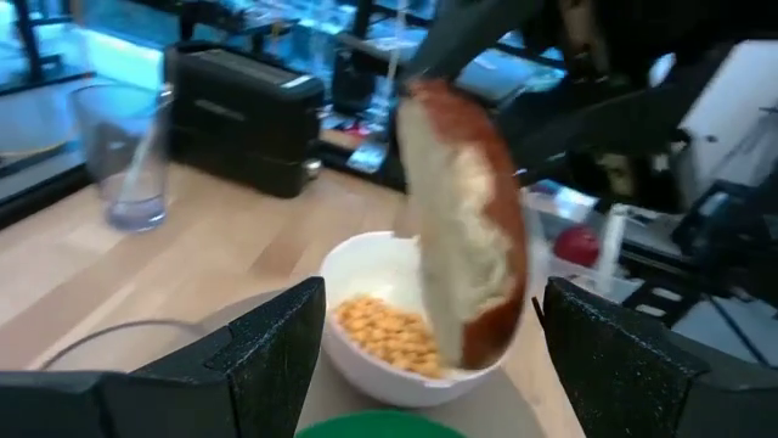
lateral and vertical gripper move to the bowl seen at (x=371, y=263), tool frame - left by 3 cm and down by 13 cm
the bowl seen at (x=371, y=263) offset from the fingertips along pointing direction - 28 cm
